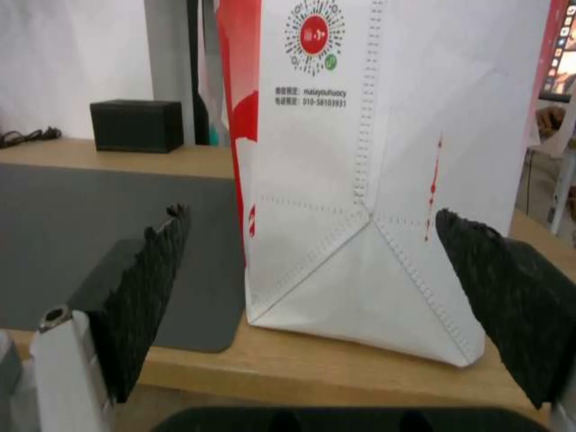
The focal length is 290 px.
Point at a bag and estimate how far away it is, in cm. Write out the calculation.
Position in the image: (312, 212)
Opposite edges: (236, 183), (517, 183)
Size in pixels = 517 - 236 = 281 px
True size ≈ 21.9 cm
Distance = focal length * true size / size in pixels = 290 * 21.9 / 281 = 22.6 cm
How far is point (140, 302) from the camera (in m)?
0.086
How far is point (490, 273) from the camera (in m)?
0.092
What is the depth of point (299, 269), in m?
0.248
